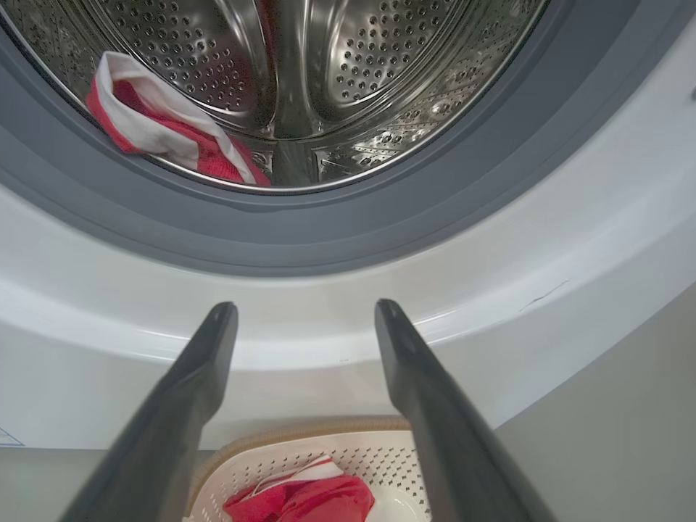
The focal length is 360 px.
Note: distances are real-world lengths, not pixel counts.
Compute the norm of the vector from point x=127, y=201 to point x=607, y=276. Tell me briefly.
About 29.7 cm, straight-line.
Compute the depth of point x=445, y=338 in camera coordinates. Tell me briefly.
27.8 cm from the camera.
Point x=77, y=92 is less than 12 cm from camera, true? Reply YES or NO.
NO
Camera distance of point x=127, y=201? Tell me briefly.
Depth: 18.6 cm.
How far away does point x=495, y=279 sit from the point where this was shot? Answer in a sentence.
It's 25.4 cm away.
does point x=81, y=272 sit closer to the lens than point x=264, y=413 does
Reply YES or NO.
YES
